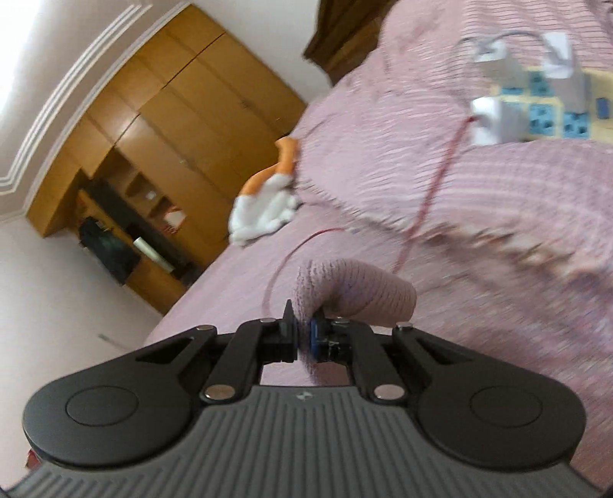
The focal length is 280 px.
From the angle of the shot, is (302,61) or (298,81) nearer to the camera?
(302,61)

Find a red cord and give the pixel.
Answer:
(425, 214)

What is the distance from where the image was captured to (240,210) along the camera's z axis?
3.380 ft

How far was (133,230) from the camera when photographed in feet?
9.71

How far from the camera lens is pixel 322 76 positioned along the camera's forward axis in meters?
2.08

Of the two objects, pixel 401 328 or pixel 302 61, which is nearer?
pixel 401 328

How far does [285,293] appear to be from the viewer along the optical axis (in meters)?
0.57

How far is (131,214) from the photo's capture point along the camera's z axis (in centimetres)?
304.0

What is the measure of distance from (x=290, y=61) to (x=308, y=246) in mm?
2251

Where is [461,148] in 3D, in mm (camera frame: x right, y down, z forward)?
(155, -90, 241)

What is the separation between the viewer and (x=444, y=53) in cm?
37.1

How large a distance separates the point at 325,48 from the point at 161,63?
1.98 metres

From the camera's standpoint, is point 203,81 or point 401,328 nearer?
point 401,328

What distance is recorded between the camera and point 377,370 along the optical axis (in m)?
0.07

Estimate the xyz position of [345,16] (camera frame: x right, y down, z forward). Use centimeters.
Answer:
(19.9, -108.7, 107.2)

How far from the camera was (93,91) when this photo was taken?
216.0 centimetres

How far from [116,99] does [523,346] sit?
11.314ft

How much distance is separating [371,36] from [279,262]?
1.08 metres
